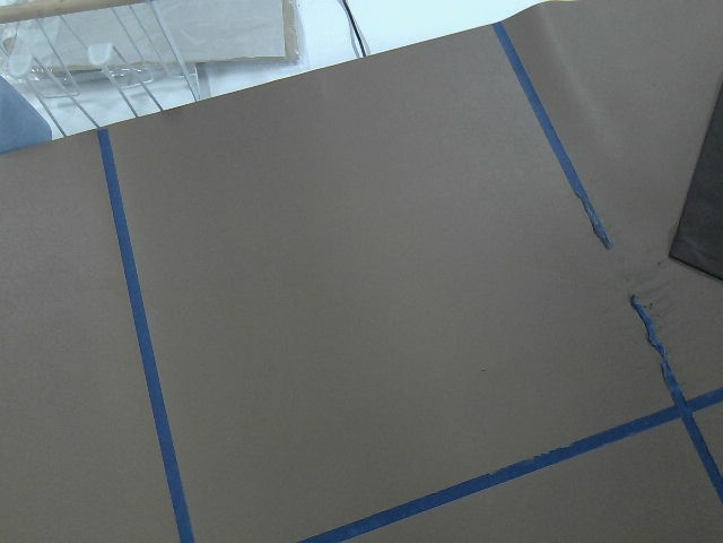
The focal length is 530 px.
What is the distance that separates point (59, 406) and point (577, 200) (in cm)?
47.7

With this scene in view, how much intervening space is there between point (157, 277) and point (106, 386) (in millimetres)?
97

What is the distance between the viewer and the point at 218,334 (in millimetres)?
442

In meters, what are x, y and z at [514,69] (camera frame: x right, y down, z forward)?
(0.151, -0.203, 0.519)

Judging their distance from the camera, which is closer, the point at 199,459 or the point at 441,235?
the point at 199,459

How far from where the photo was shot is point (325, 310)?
44.8 centimetres

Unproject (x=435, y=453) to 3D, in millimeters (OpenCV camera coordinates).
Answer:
(58, 141, 416)

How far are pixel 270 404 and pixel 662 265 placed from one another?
359 millimetres

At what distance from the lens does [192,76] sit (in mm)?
621

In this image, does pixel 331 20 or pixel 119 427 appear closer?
pixel 119 427

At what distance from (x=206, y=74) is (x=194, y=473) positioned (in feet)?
1.49

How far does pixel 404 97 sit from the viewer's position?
0.51 meters

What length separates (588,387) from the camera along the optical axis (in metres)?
0.43

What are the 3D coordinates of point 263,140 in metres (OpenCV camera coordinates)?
(-0.092, -0.126, 0.495)

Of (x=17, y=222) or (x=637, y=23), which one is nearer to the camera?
(x=17, y=222)

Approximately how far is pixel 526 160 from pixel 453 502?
307mm

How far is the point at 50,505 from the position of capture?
402mm

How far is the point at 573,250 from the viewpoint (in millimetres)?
465

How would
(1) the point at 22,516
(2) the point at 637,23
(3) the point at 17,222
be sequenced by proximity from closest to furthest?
(1) the point at 22,516 < (3) the point at 17,222 < (2) the point at 637,23

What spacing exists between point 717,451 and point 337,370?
1.022 ft

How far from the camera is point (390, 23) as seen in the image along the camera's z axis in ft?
2.16

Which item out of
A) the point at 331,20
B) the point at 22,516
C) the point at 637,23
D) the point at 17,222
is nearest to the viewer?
the point at 22,516

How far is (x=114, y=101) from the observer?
584 millimetres
